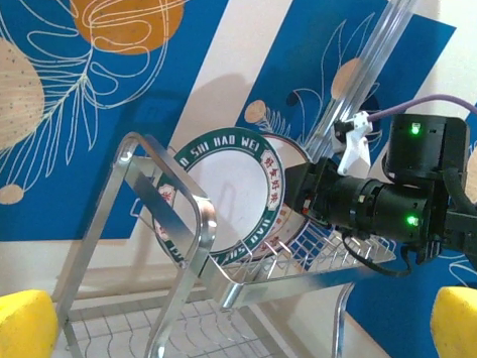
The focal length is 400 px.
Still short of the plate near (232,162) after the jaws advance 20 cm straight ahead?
yes

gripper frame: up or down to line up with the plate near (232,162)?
down

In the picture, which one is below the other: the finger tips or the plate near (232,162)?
the finger tips

